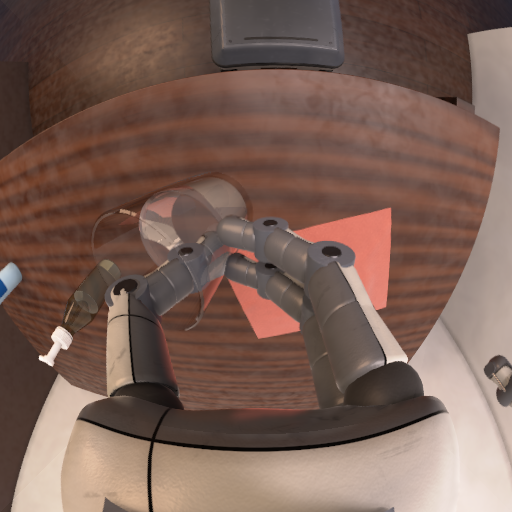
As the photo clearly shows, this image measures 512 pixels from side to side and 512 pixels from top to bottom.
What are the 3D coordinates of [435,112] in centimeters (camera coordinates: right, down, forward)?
(28.4, -22.7, 22.8)

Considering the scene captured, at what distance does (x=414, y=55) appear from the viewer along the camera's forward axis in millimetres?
611

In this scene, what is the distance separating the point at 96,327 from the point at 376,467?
682 mm

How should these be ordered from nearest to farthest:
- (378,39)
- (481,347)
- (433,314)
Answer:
1. (433,314)
2. (378,39)
3. (481,347)

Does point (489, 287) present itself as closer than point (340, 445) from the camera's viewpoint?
No

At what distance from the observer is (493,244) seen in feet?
2.502

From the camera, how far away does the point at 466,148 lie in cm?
24.9

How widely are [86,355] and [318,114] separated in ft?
3.086

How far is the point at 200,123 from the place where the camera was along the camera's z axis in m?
0.261

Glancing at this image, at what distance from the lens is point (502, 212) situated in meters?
0.673

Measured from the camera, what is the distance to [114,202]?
1.039 ft

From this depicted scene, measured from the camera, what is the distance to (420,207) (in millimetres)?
318

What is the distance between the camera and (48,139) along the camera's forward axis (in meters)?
0.243

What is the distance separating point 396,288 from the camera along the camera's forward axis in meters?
0.414

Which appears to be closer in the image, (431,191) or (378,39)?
(431,191)

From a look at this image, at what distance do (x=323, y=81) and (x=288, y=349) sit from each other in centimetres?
53.8

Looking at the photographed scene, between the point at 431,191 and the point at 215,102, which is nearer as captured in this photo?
the point at 215,102

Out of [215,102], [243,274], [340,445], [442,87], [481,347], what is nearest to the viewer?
[340,445]

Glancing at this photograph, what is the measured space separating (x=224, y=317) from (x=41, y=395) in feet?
4.901

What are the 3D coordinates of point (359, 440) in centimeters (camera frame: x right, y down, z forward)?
(1.5, 2.7, 2.3)

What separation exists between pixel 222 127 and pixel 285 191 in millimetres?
126

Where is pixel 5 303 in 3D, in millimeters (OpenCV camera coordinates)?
(-1012, 192, 495)

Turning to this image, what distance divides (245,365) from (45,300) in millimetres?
621
